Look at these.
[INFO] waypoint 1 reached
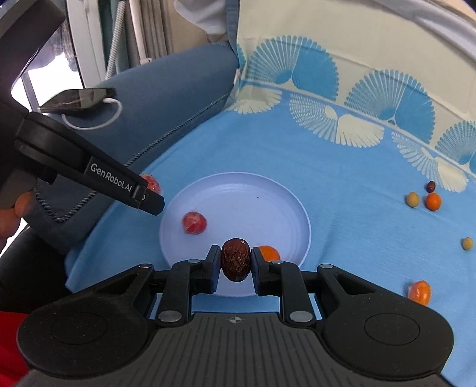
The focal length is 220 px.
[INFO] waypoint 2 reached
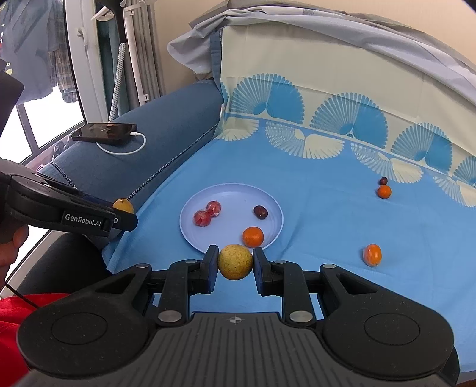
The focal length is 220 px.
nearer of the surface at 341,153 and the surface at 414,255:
surface at 414,255
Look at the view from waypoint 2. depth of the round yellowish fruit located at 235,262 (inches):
5
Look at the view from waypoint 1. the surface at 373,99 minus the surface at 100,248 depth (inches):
7
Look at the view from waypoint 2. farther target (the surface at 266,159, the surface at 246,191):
surface at 266,159
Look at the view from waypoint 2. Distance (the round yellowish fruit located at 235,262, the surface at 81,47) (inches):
49
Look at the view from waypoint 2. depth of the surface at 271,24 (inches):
22
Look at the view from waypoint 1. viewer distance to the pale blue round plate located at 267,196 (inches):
13
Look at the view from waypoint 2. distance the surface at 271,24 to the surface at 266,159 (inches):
19
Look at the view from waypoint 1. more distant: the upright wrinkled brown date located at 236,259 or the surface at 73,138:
upright wrinkled brown date located at 236,259
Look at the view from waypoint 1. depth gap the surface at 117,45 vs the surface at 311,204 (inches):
8
